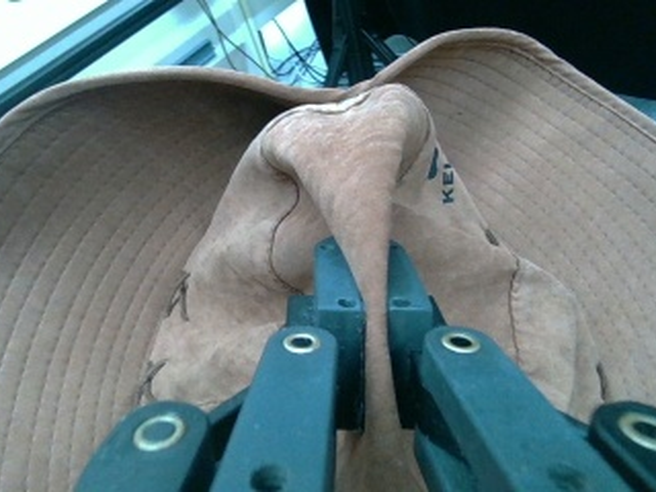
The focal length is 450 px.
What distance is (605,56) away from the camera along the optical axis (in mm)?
1310

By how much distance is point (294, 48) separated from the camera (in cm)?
186.0

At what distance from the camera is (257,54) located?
1.658 meters

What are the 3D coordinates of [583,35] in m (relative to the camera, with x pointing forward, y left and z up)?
(1.307, -0.736, 0.608)

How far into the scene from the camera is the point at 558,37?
135.2 cm

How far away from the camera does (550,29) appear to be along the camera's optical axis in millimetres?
1349

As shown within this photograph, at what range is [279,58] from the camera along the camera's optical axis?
187.8 cm

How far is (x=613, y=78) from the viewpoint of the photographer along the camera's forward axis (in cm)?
134.3

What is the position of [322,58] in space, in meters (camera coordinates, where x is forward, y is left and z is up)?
(1.819, 0.024, 0.771)

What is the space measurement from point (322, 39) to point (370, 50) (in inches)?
6.84

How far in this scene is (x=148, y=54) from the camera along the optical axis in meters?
1.360

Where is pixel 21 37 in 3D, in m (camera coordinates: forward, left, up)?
(1.100, 0.793, 0.539)

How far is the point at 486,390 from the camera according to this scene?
0.211ft
